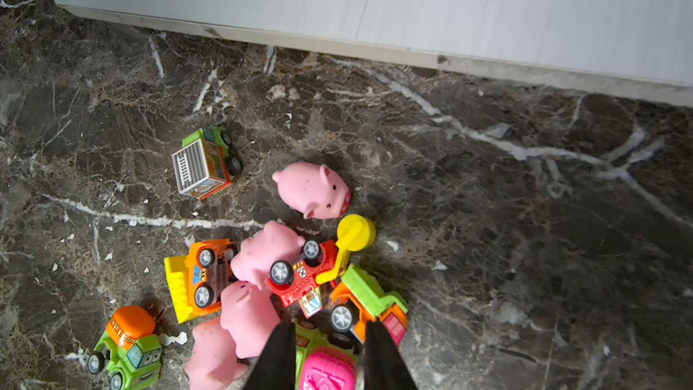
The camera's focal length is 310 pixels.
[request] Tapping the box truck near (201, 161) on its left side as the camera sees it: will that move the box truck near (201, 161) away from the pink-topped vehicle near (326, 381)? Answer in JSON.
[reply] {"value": "no"}
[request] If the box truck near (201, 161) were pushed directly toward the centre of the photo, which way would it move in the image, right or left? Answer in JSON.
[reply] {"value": "right"}
